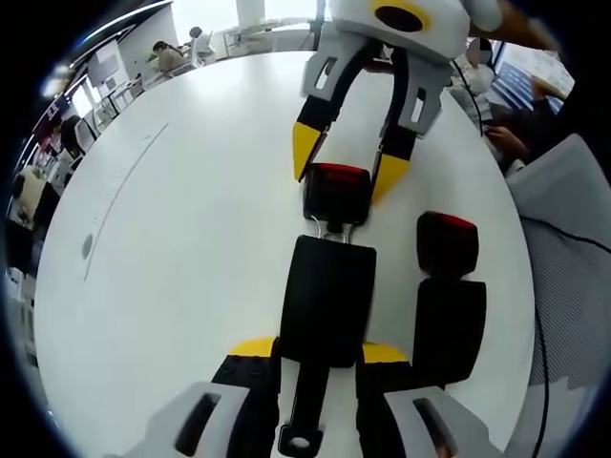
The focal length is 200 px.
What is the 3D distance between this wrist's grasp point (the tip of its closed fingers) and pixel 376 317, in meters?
0.042

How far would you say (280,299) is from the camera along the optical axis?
133mm

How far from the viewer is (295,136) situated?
137 mm

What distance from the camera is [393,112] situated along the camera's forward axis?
0.369 ft

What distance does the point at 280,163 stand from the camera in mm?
179

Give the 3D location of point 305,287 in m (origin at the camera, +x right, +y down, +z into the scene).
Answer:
(-0.005, 0.023, 0.108)

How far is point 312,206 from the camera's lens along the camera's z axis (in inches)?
5.61

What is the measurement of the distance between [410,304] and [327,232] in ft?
0.270

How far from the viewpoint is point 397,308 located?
0.132 m

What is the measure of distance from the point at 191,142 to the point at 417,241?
0.905ft

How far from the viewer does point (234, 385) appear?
0.199 ft

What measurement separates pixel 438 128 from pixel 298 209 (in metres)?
0.256

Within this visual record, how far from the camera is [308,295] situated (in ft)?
0.351

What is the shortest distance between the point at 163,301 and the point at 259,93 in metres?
0.308

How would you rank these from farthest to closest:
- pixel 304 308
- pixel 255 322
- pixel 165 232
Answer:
pixel 165 232 > pixel 255 322 > pixel 304 308

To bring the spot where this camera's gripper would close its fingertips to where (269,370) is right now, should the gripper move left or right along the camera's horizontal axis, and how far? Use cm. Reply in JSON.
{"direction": "left", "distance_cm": 2.3}

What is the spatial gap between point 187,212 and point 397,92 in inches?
7.84

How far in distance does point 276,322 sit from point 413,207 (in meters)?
0.148

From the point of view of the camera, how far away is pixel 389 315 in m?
0.130

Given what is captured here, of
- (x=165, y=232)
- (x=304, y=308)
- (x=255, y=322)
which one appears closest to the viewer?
(x=304, y=308)

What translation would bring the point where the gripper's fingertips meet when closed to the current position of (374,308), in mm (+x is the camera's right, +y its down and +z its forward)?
(38, -15, 16)

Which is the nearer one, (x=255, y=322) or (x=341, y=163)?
(x=255, y=322)

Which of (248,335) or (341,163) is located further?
(341,163)

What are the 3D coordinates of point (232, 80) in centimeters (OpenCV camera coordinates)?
(-16.5, -32.9, 27.9)

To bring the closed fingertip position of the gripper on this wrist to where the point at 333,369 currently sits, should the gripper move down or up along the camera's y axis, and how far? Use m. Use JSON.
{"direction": "down", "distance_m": 0.023}

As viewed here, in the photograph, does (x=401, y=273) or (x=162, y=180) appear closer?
(x=401, y=273)

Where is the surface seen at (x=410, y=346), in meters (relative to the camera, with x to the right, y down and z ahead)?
(0.068, 0.073, 0.121)
